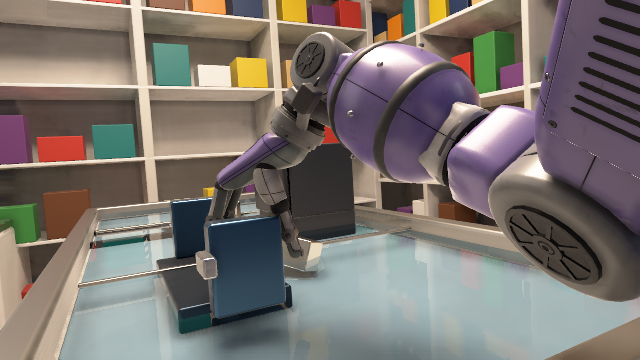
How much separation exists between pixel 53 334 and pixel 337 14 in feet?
9.906

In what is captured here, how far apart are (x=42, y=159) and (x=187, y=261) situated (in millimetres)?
2019

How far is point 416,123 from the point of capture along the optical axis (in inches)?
12.10

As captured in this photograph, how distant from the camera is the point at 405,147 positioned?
0.316 metres

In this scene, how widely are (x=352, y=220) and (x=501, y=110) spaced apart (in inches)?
26.83

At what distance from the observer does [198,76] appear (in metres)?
2.564

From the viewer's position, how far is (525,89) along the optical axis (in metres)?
2.010

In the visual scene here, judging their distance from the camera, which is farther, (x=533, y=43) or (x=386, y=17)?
(x=386, y=17)

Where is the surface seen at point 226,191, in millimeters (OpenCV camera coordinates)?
(-110, 13, 470)

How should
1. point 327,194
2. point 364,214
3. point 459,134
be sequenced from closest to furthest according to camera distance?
point 459,134 → point 327,194 → point 364,214

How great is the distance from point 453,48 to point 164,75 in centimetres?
193.3

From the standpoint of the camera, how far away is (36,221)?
2.242 metres

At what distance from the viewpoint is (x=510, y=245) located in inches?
25.14

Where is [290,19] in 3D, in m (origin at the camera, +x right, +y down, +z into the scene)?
(-0.208, -1.134, 2.836)

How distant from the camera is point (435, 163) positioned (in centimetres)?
30.8

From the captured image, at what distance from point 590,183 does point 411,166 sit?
6.03 inches

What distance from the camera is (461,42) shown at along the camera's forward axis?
282.5 cm

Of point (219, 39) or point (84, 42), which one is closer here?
point (84, 42)

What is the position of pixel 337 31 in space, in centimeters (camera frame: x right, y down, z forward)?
(13.4, -113.7, 307.2)

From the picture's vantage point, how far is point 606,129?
0.155m

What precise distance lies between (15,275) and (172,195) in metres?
1.063

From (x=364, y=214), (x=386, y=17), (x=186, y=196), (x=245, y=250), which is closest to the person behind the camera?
(x=245, y=250)

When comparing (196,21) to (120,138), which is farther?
(196,21)
